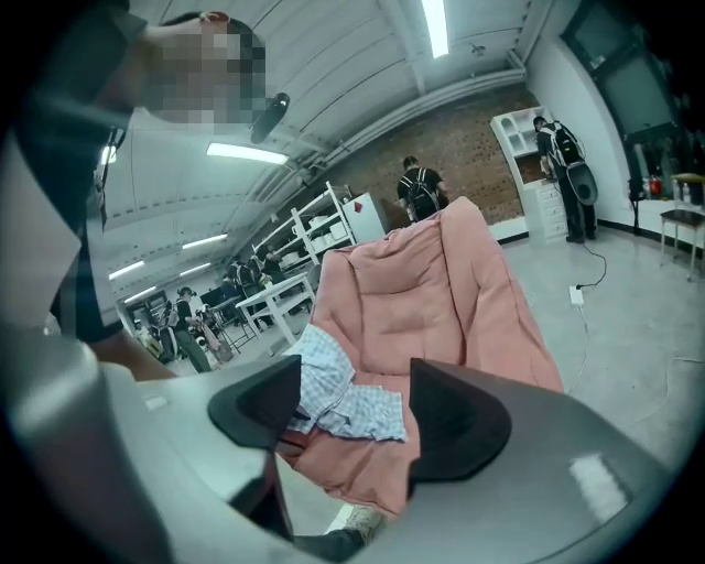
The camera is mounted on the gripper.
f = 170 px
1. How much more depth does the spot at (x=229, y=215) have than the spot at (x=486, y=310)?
3.28 m.
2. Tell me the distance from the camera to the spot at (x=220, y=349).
2.23 m.
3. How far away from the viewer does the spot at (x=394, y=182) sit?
2.71 m.
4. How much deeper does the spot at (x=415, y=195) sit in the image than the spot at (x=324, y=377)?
1.31 m.
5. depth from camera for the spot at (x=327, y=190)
2.63 m.
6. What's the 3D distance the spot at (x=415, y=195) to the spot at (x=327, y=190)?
1.59 m.
